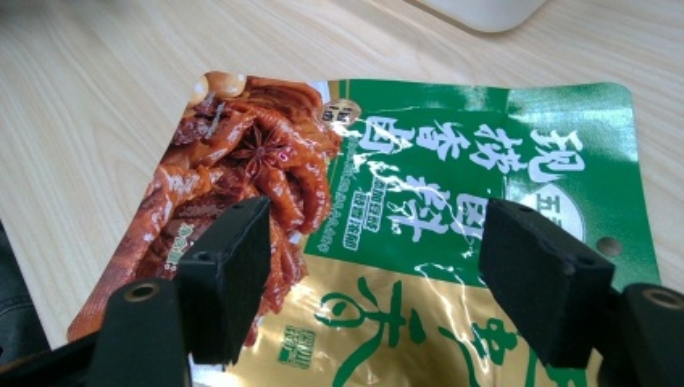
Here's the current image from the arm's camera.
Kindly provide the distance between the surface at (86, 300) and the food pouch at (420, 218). Around 16.3 centimeters.
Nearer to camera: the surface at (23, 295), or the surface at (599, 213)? The surface at (599, 213).
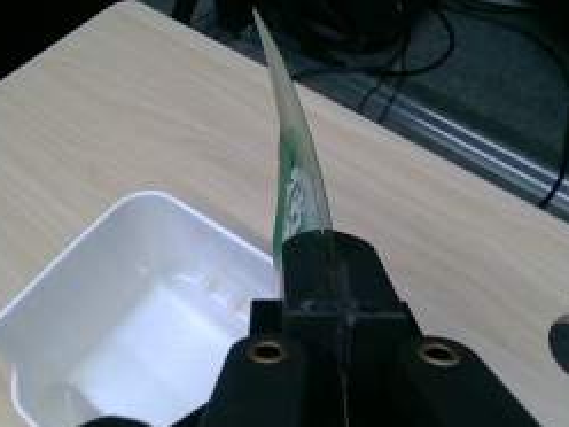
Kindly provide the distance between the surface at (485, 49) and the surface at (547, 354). Around 131.8 centimeters.
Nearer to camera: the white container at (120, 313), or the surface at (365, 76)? The white container at (120, 313).
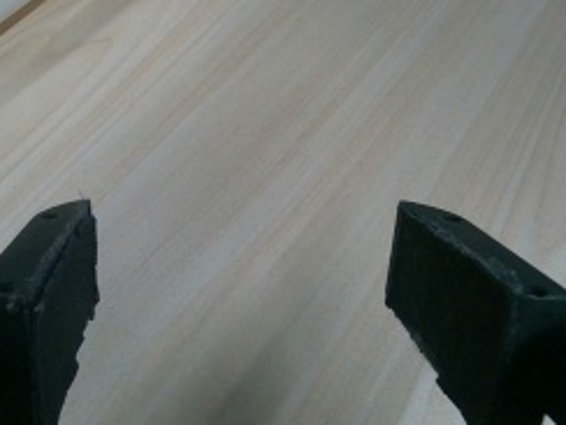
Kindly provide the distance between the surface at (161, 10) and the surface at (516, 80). Around 13.9 centimeters.
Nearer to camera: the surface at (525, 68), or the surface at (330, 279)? The surface at (330, 279).
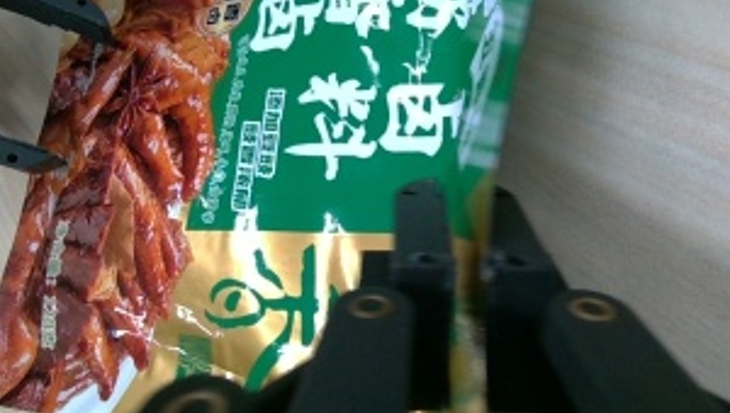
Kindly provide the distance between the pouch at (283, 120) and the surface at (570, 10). Around 8.3 centimeters.
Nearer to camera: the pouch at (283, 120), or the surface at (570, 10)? The surface at (570, 10).
